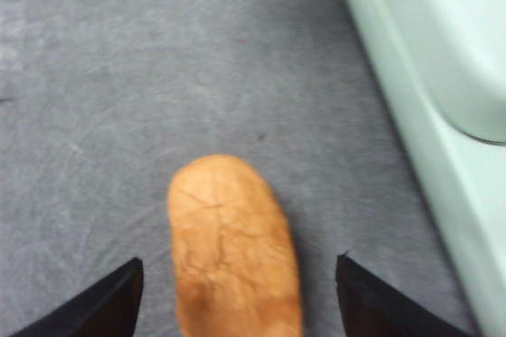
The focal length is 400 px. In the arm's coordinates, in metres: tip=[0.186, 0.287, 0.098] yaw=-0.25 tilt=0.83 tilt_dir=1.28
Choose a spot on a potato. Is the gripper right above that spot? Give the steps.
Potato: pixel (234, 265)
Where the gripper would land: (237, 285)
Error right in the image ~ -0.002 m
Error up in the image ~ 0.007 m
Image right, in the arm's axes = (cos(yaw), sin(yaw)) = (cos(-0.25), sin(-0.25)) = (0.969, -0.247)
Image up, in the arm's axes = (-sin(yaw), cos(yaw)) = (0.247, 0.969)
Move = error right * image right + error up * image up = -0.002 * (0.969, -0.247) + 0.007 * (0.247, 0.969) = (0.000, 0.007) m
Target = tip + move = (0.186, 0.287) + (0.000, 0.007) = (0.186, 0.294) m
Distance to move = sqrt(0.000**2 + 0.007**2) = 0.007 m
Lined up (within 0.02 m)? 0.007 < 0.02, so yes
